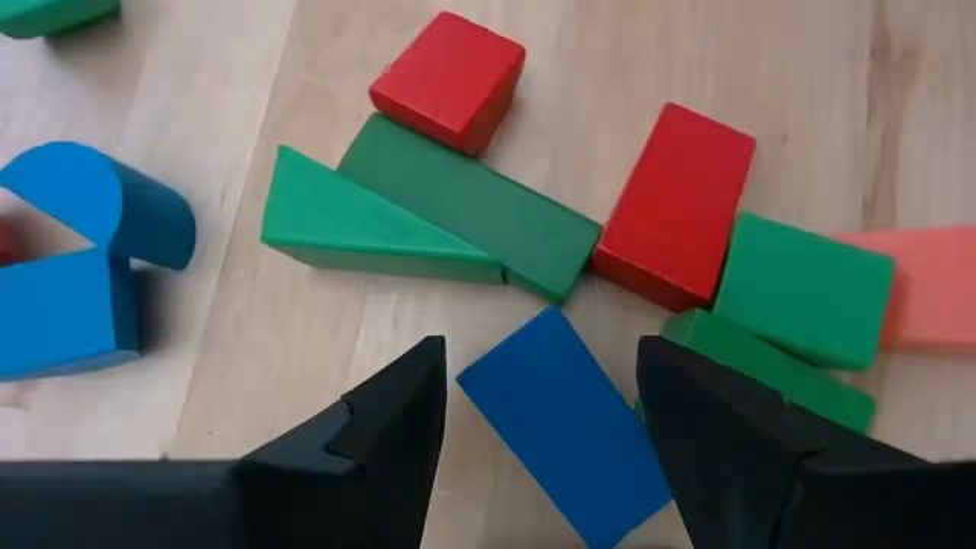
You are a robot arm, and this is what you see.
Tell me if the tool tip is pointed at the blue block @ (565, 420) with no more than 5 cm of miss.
yes

